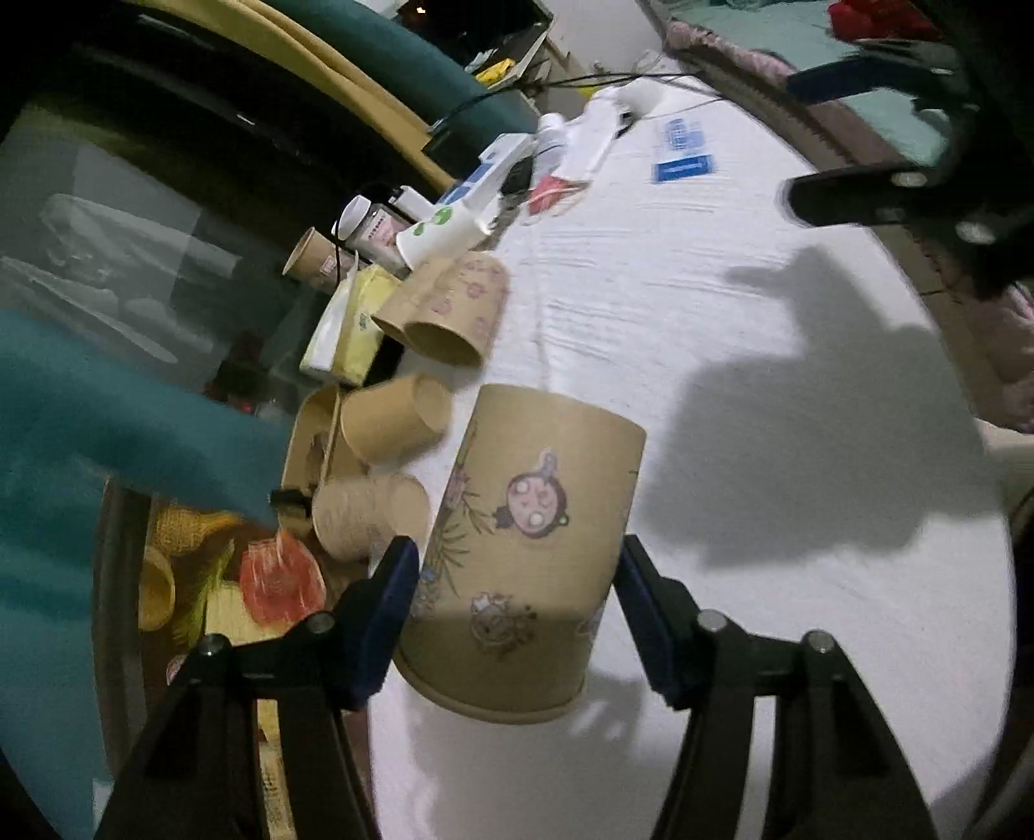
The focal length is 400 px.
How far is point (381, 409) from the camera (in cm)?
31.2
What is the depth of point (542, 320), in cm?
30.6
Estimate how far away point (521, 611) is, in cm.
8.5
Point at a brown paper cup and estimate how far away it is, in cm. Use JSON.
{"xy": [533, 514], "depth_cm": 8.9}
